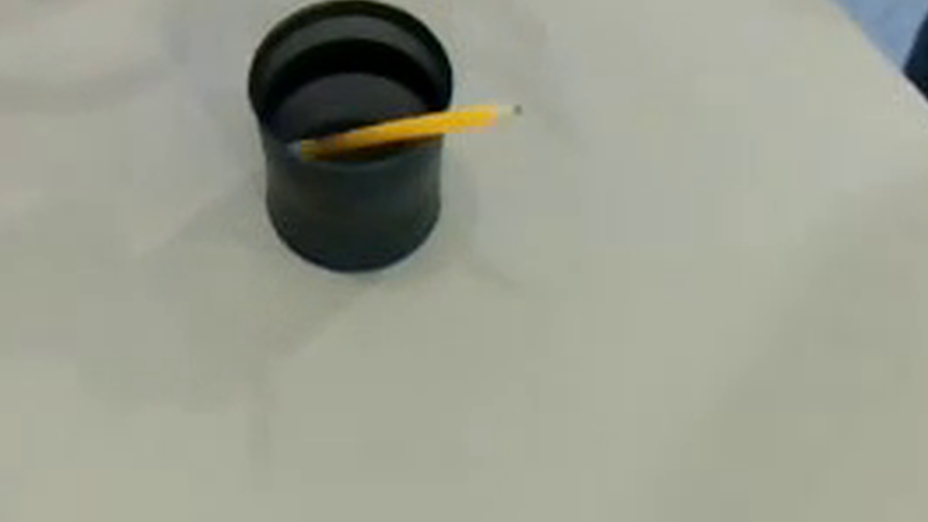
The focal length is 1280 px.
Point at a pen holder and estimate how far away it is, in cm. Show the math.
Position in the image: (337, 61)
Endpoints: (350, 1), (350, 271)
Span in the image = 271 - 1 = 270 px
True span: about 12.0 cm
Depth = focal length * true span / span in the image = 1280 * 12.0 / 270 = 56.9 cm
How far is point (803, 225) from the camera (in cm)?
59.8
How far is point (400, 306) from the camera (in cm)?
57.8
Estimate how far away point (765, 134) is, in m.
0.615
